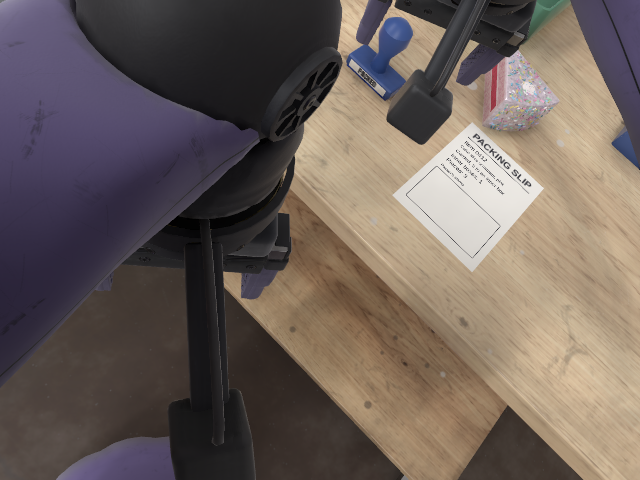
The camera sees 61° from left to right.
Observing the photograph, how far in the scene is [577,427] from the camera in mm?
471

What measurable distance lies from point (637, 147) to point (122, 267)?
1177 mm

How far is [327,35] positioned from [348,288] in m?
0.971

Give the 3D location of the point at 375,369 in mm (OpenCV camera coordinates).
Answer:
(106, 247, 1027)

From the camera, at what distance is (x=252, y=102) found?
0.394 feet

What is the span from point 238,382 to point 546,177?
83.4 cm

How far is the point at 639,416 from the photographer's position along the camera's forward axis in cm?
49.4

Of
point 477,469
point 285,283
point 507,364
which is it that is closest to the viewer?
point 507,364

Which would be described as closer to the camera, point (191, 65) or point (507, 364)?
point (191, 65)

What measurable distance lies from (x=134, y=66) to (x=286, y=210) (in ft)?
3.299

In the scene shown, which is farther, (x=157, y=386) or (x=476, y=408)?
(x=157, y=386)

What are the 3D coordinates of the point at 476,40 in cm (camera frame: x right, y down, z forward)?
(9.4, -12.0, 32.3)

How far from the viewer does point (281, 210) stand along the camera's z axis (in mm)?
1115

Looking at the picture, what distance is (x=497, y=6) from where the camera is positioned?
27.6cm

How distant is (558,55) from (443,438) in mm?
690

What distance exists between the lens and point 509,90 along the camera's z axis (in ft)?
1.835

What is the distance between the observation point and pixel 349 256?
111.4 centimetres

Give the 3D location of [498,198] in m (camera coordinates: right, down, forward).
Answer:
(0.184, -0.043, 0.556)

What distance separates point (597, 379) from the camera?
498 millimetres

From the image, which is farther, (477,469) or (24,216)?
(477,469)

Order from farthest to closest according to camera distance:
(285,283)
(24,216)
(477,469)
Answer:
(477,469) > (285,283) > (24,216)

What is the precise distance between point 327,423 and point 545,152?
2.707 feet

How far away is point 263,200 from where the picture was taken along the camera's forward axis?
189 mm
